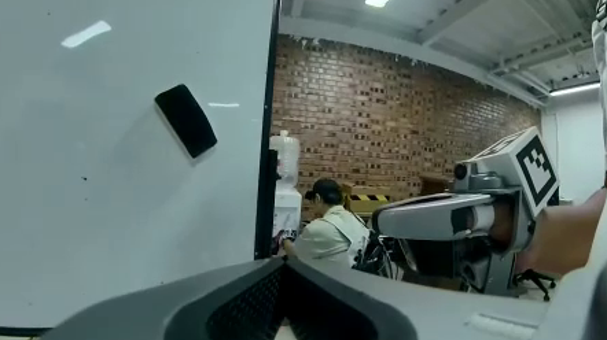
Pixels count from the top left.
- how long the eraser located at (x=186, y=121) is, in cm? Leave out the unit.
= 11.5
- How far back from the lens is the eraser located at (x=186, y=121), in cm? Leave out the unit.
= 30.2
